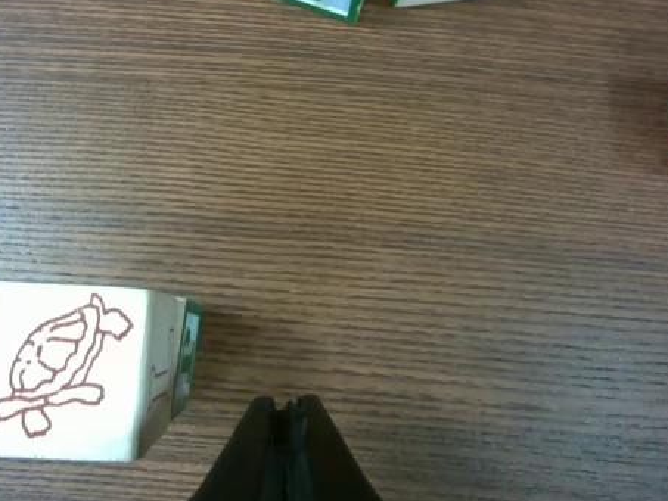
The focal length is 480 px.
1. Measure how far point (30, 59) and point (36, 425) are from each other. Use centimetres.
12.6
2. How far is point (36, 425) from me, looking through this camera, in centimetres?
7.8
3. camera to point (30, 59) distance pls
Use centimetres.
14.8
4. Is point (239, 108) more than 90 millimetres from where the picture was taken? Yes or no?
Yes
